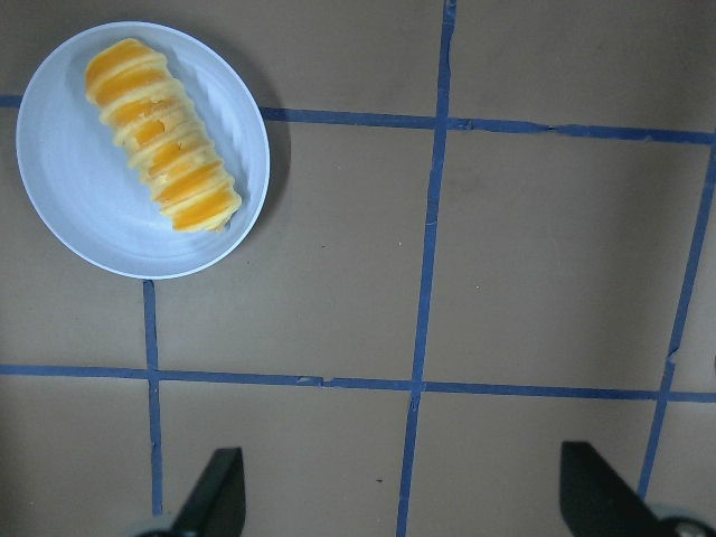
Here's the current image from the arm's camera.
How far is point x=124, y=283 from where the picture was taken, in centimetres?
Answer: About 46.7 cm.
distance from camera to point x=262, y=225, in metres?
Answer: 0.456 m.
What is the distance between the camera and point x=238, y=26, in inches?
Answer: Around 16.4 in.
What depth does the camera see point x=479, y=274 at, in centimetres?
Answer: Around 46.8 cm.
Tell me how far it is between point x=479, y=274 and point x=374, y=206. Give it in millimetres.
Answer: Around 113 mm.
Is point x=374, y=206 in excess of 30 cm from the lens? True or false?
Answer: true
